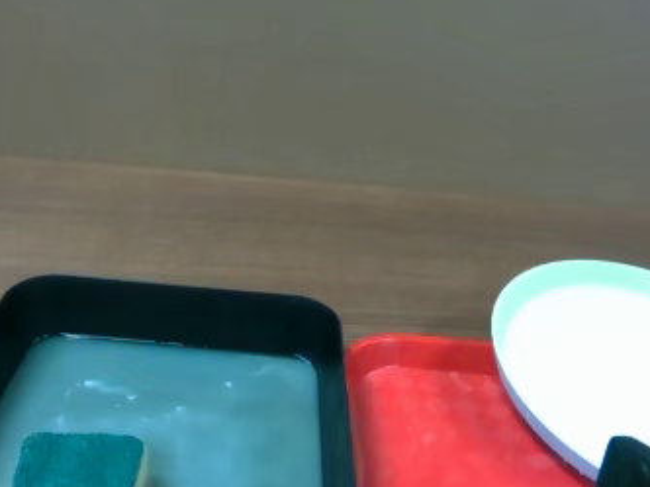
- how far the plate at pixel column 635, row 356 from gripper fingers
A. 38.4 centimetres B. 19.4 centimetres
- A. 38.4 centimetres
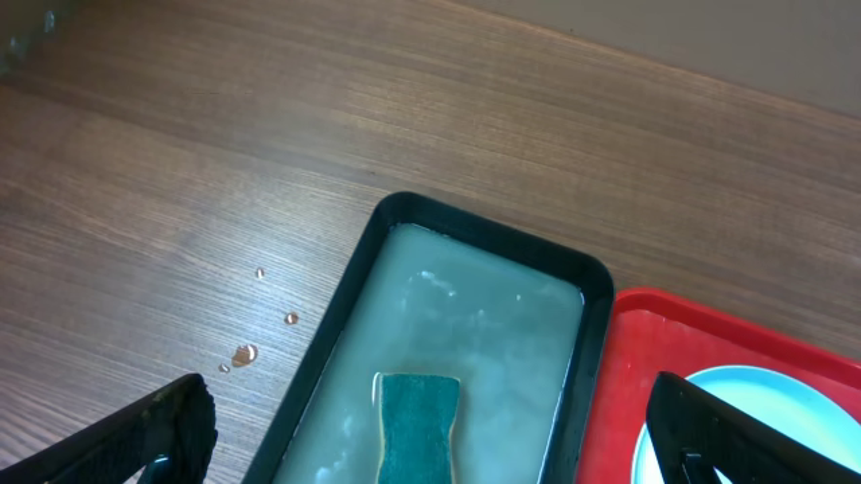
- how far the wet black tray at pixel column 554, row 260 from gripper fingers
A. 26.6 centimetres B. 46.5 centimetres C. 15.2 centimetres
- A. 26.6 centimetres
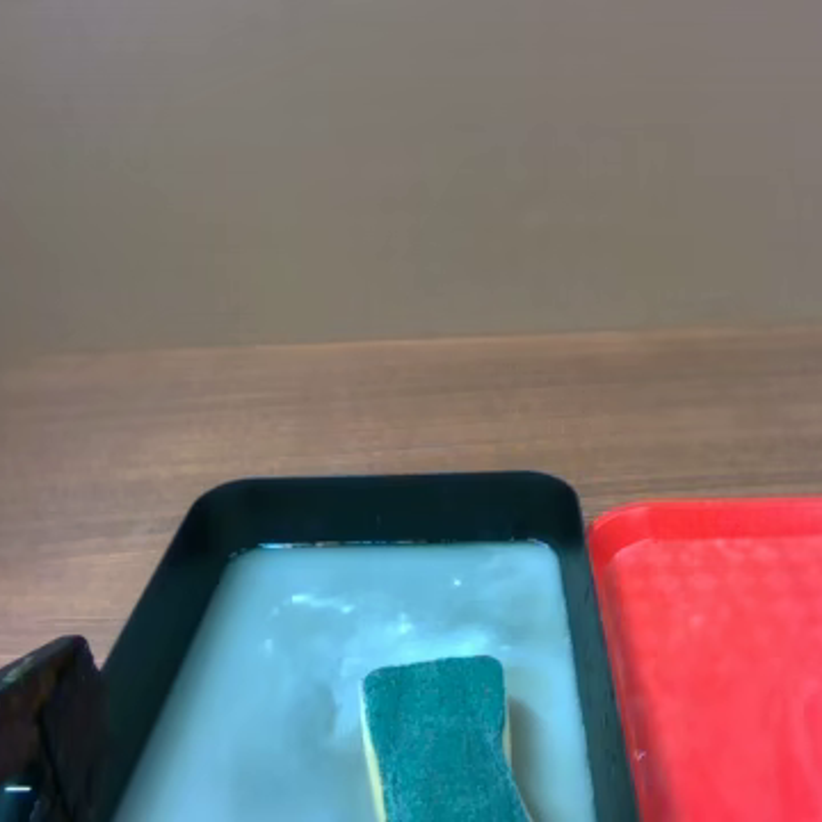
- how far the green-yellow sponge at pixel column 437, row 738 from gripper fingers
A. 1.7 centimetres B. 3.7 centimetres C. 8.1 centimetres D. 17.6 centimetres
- D. 17.6 centimetres
